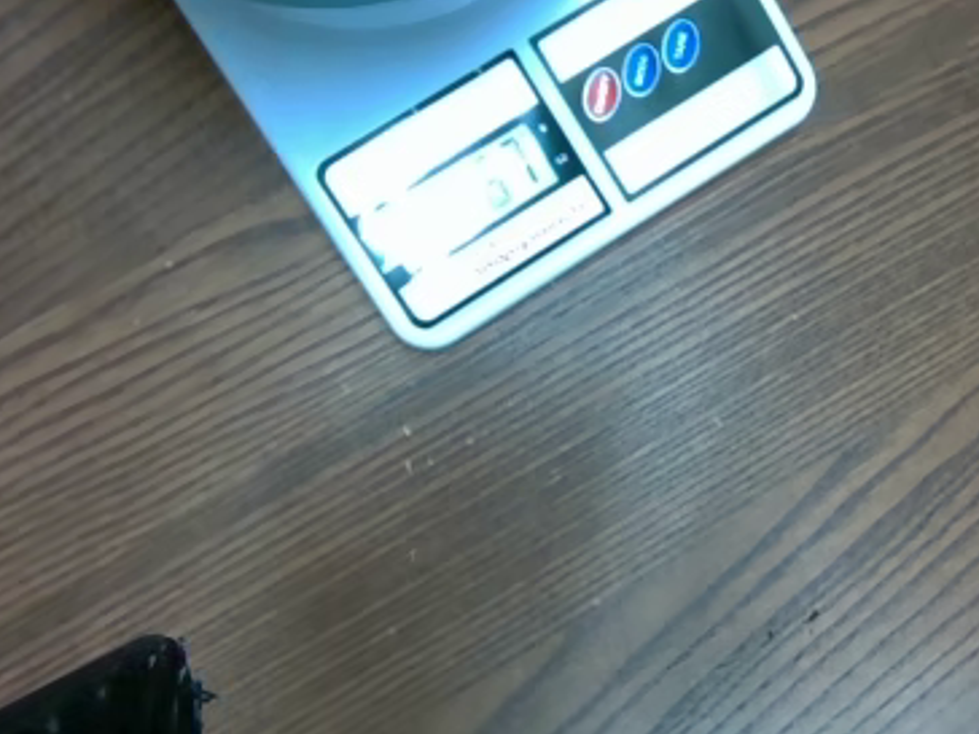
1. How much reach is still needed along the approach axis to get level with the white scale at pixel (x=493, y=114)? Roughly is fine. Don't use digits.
nineteen centimetres
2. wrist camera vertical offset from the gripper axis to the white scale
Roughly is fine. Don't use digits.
up by three centimetres
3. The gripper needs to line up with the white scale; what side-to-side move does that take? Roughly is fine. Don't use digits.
left by four centimetres
